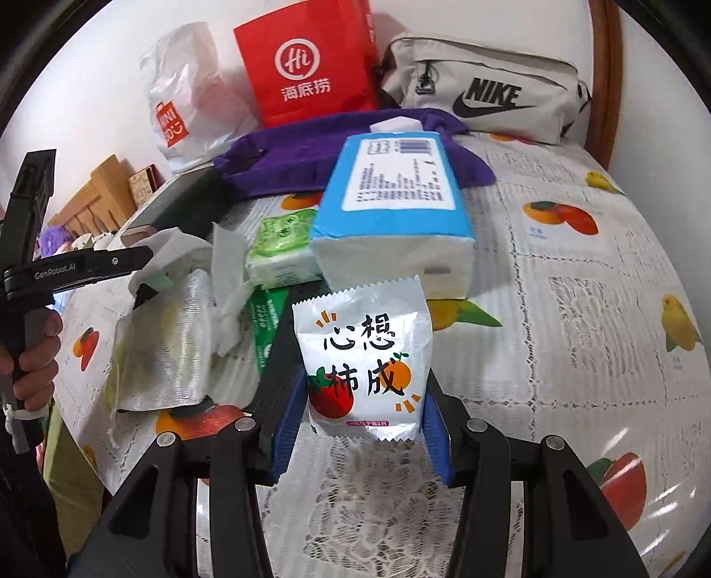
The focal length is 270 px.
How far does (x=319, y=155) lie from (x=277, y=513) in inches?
15.64

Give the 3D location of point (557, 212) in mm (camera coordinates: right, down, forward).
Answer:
(195, -90, 210)

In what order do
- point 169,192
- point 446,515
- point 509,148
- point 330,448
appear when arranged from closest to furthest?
point 446,515 < point 330,448 < point 169,192 < point 509,148

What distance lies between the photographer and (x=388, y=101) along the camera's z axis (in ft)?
1.358

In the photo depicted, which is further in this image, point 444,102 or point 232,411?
point 444,102

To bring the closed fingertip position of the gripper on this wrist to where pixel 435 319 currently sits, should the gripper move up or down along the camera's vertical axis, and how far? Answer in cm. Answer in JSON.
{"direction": "up", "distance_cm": 2.6}

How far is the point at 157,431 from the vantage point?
0.447 feet

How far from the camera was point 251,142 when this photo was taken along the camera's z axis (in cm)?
40.4

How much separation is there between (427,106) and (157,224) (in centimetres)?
41.6

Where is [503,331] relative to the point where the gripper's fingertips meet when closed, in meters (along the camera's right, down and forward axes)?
(0.084, -0.019, 0.020)

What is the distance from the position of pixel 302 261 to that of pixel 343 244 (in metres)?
0.044

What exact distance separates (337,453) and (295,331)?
0.066 meters

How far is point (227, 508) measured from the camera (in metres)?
0.043

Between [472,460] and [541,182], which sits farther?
[541,182]

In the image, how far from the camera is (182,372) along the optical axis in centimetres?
13.4

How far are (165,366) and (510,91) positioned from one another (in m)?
0.534

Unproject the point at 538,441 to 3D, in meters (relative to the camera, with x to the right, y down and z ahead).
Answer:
(0.091, 0.072, 0.106)

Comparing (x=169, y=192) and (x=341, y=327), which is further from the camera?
(x=169, y=192)

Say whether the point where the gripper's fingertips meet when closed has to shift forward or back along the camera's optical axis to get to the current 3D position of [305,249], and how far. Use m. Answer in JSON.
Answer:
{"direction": "forward", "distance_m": 0.046}

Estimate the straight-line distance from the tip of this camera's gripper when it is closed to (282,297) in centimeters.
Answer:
8.6

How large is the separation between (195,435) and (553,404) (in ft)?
0.697

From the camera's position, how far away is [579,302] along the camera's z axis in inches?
5.87

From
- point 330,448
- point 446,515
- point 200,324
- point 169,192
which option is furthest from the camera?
point 169,192

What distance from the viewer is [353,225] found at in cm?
14.1

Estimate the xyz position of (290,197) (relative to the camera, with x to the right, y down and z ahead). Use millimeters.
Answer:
(-79, -116, 281)

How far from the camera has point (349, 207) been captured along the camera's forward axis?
14.9 cm

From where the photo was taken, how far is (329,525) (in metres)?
0.099
